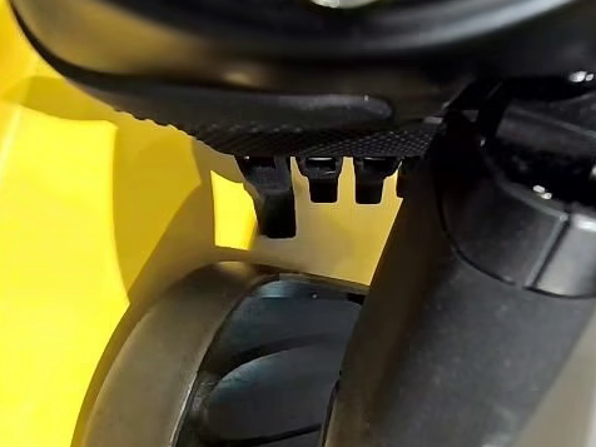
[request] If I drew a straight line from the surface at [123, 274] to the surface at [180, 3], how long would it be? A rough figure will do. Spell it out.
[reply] Eleven centimetres
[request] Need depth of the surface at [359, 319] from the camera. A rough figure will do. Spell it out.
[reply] Seven centimetres
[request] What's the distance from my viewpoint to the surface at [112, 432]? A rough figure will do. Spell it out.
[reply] Thirteen centimetres
